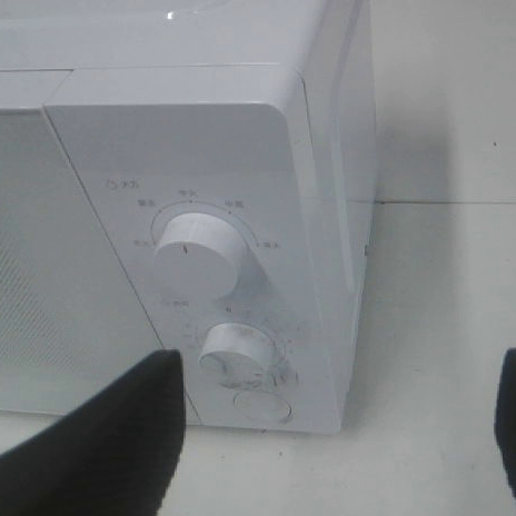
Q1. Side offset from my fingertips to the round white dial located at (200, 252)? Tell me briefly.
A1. 2.2 inches to the left, more or less.

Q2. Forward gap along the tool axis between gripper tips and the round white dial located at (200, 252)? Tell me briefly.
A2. 4.5 inches along the approach axis.

